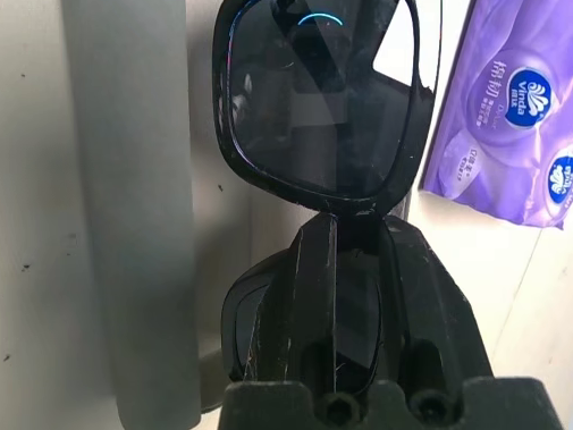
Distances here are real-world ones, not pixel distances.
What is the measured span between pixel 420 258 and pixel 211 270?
9.1cm

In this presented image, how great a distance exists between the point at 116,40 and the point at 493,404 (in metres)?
0.106

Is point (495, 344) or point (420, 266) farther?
point (495, 344)

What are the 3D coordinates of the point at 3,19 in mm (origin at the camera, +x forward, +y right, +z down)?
(105, -66, -46)

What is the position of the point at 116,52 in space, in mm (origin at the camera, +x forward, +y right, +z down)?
(107, -40, -39)

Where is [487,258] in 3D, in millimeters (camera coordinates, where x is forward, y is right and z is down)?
(341, 156, 33)

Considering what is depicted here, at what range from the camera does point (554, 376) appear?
0.662 metres

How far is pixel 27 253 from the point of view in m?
0.127

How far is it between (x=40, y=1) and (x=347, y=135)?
3.22 inches

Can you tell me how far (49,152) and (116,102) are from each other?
26mm

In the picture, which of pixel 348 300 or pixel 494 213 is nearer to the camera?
pixel 348 300

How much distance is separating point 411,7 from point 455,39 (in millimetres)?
136

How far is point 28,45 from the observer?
110mm

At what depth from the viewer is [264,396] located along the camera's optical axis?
0.211ft

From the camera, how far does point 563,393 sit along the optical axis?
76.4cm

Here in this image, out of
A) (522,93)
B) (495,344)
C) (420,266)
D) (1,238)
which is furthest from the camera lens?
(495,344)

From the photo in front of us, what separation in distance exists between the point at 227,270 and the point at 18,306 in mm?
69

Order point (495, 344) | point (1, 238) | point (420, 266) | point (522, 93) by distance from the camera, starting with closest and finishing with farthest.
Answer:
point (420, 266) → point (1, 238) → point (522, 93) → point (495, 344)

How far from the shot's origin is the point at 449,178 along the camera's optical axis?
226mm

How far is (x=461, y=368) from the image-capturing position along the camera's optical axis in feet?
0.243

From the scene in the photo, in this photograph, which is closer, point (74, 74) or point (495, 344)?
point (74, 74)

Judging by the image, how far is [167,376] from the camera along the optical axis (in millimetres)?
142

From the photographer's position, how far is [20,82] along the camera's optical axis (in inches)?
4.38
